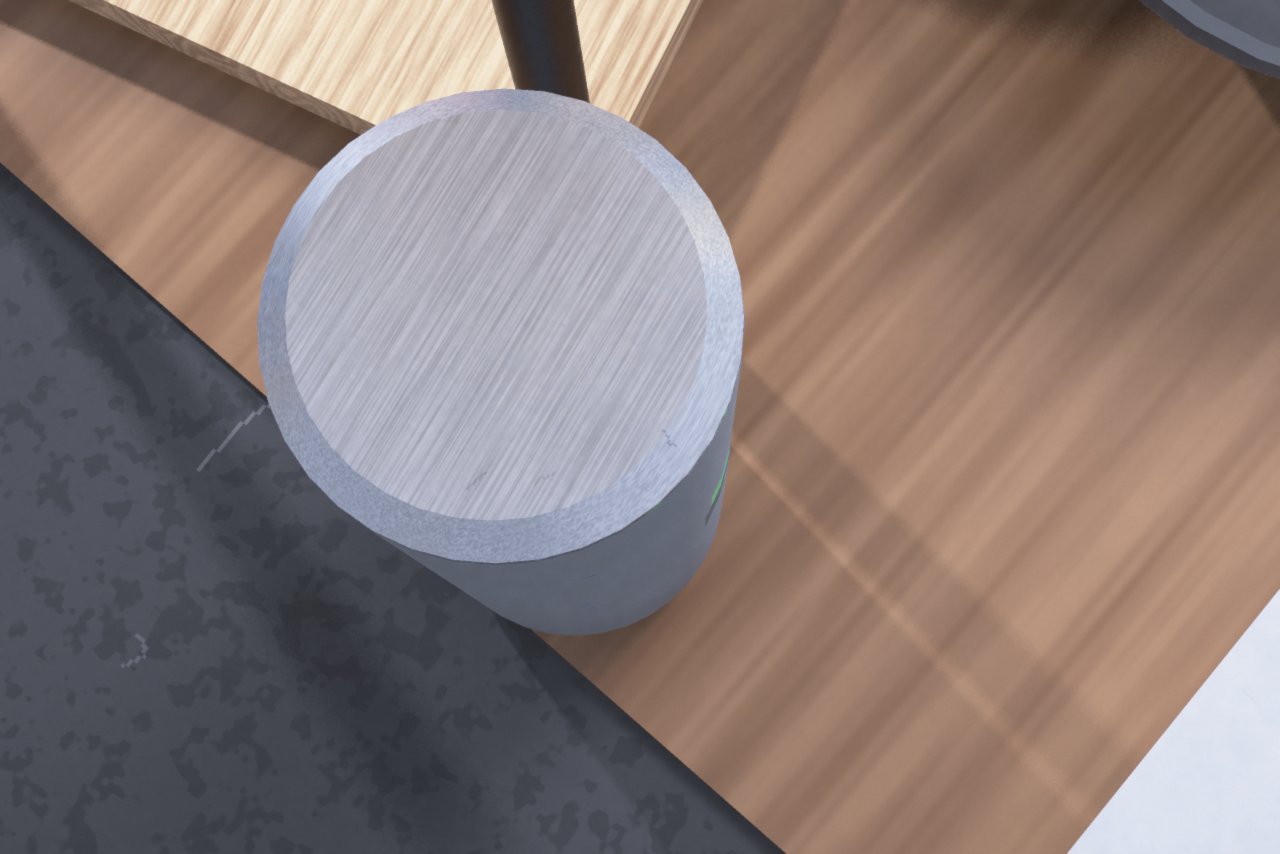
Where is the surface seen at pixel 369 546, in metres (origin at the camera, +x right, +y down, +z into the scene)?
(-0.050, 0.022, 0.313)

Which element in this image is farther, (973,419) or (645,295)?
(973,419)

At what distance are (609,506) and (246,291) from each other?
16.3 cm

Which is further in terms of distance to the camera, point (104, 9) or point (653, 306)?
point (104, 9)

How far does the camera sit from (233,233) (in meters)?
0.32

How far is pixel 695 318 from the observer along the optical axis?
17.9cm

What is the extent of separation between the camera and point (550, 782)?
0.30 metres

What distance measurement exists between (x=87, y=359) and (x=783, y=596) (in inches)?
5.46

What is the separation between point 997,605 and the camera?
305 mm

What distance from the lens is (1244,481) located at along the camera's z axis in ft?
1.01

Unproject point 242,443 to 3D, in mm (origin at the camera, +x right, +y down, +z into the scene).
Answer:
(-74, 3, 317)

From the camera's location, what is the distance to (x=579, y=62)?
0.23 metres

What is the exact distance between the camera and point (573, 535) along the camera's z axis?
0.18m

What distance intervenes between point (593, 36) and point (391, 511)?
161 millimetres

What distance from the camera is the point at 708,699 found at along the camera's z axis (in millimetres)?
304

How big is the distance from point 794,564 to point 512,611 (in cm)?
7.0

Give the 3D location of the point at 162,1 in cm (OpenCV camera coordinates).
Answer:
(-9.0, -8.0, 31.9)

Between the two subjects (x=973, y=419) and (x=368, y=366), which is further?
(x=973, y=419)

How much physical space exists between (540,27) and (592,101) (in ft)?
0.33

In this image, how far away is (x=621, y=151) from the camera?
0.18m

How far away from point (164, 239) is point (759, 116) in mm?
116
